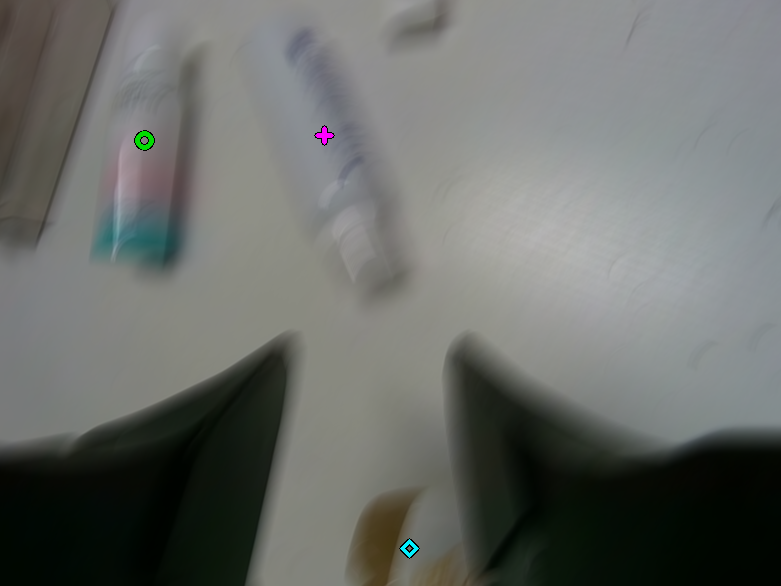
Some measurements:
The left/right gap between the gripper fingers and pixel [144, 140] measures 154 mm left.
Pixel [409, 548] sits 122 mm from the gripper's fingertips.
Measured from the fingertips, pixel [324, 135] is 141 mm away.
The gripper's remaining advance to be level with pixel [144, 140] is 190 mm.
